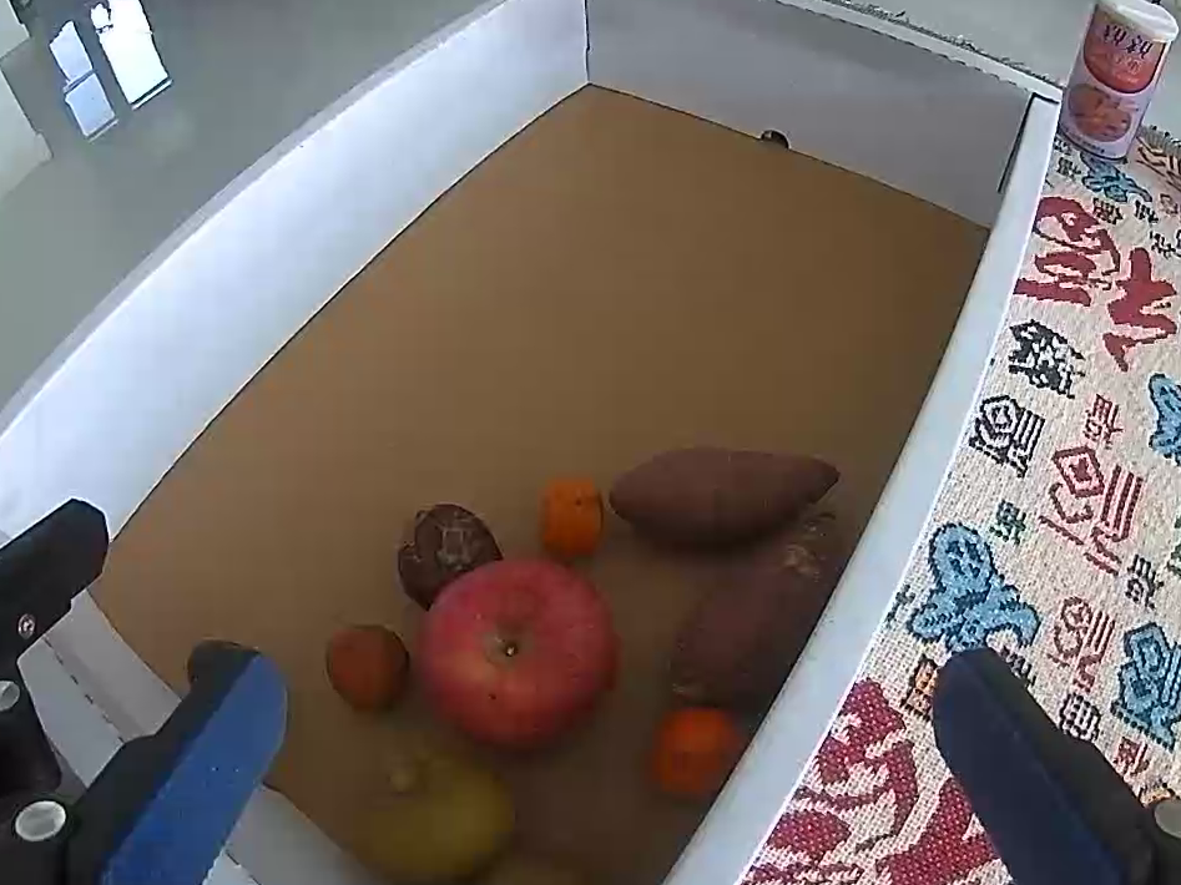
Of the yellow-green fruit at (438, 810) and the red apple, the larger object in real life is the red apple.
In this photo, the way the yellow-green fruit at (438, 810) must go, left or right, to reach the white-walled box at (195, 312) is left.
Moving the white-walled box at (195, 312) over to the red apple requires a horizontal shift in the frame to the right.
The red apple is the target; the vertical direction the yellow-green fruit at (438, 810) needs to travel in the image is up.
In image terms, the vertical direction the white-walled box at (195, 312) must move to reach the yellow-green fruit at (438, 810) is down.
